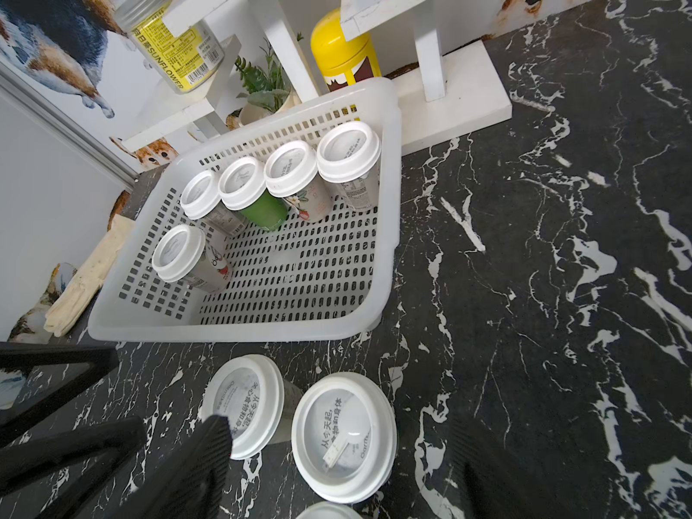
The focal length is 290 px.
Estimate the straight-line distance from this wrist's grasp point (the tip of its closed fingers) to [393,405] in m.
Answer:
0.177

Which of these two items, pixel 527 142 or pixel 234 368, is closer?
pixel 234 368

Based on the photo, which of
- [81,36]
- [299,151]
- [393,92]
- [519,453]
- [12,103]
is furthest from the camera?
[12,103]

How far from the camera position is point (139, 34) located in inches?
12.55

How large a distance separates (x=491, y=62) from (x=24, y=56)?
2.802ft

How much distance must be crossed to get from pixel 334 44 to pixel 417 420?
389mm

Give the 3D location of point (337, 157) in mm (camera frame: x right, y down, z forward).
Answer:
(-11, -106, 328)

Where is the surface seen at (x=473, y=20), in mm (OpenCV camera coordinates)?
(190, -331, 440)

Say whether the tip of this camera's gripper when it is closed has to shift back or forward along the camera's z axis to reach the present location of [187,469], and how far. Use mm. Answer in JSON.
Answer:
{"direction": "back", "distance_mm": 26}

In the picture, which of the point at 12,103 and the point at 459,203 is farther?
the point at 12,103

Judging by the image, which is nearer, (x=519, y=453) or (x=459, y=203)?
(x=519, y=453)

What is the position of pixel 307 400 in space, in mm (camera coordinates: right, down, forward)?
(-28, 95, 207)

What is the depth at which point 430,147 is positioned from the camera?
0.380 metres

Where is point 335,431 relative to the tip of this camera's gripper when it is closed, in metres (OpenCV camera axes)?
(-0.006, 0.059, 0.104)

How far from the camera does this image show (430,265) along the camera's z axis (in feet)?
0.989

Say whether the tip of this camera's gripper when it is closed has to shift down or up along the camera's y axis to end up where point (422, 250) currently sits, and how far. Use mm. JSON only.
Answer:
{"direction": "up", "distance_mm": 60}

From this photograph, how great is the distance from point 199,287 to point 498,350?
0.350 meters

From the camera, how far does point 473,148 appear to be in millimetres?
351

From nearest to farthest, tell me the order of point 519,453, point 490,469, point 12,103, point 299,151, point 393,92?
point 490,469 < point 519,453 < point 393,92 < point 299,151 < point 12,103

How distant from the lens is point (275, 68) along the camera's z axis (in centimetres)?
41.1

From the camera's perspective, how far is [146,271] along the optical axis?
373 millimetres

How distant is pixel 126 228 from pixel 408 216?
0.620 metres

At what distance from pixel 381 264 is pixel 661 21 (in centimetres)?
43.0

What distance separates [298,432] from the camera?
19.9cm

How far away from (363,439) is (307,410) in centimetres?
4.5

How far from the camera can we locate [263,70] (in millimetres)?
427

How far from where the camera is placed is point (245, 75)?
1.375 ft
